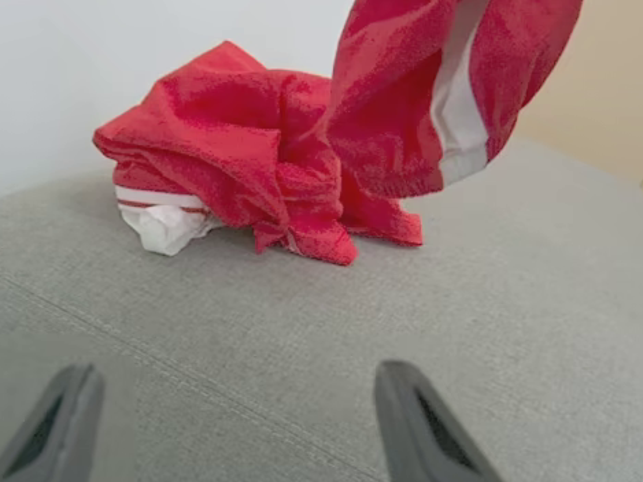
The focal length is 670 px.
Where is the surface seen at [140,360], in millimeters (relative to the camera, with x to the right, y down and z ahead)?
(-104, 69, 374)

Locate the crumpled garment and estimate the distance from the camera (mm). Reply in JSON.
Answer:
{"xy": [237, 151], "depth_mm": 444}

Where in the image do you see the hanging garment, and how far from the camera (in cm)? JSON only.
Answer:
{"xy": [443, 15], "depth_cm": 26.0}

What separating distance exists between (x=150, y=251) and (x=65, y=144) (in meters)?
0.34

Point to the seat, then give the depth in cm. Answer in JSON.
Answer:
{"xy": [303, 452], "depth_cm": 34.5}

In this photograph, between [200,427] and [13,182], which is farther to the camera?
[13,182]

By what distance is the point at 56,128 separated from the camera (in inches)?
27.38

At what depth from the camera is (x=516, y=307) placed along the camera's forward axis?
492 mm

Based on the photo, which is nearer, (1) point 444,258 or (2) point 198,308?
(2) point 198,308

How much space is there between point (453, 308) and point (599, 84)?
1.23 m

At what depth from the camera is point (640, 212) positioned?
798 millimetres

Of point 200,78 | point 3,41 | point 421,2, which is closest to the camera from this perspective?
point 421,2

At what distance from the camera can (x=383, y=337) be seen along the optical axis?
1.359 ft

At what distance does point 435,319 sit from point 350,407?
0.11m

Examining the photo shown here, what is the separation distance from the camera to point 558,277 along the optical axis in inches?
21.92

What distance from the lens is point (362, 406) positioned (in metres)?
0.37

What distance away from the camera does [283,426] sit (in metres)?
0.35

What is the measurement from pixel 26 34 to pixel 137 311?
1.184ft

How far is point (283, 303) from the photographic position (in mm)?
422

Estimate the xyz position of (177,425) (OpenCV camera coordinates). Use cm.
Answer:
(-7.9, 10.2, 35.6)
